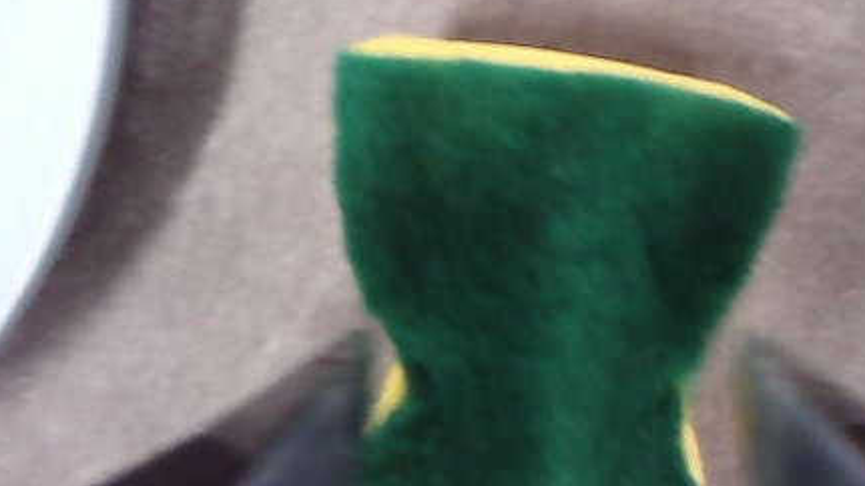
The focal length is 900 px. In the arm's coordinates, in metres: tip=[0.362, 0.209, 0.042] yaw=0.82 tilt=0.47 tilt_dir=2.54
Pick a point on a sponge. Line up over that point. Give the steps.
Sponge: at (560, 211)
Going straight down, the gripper lands at: (554, 353)
Gap right in the picture ≈ 0.001 m
Gap up in the picture ≈ 0.020 m
Picture right, in the arm's axes = (cos(yaw), sin(yaw)) = (cos(0.82), sin(0.82)) = (0.682, 0.731)
Picture up, in the arm's axes = (-sin(yaw), cos(yaw)) = (-0.731, 0.682)
Move = gap right × picture right + gap up × picture up = 0.001 × (0.682, 0.731) + 0.020 × (-0.731, 0.682) = (-0.014, 0.014) m
Goal = tip + move = (0.362, 0.209) + (-0.014, 0.014) = (0.348, 0.223) m
Distance to move = √((-0.014)² + 0.014²) = 0.01980 m
Lined up already (within 0.02 m)? 0.01980 < 0.02, so yes
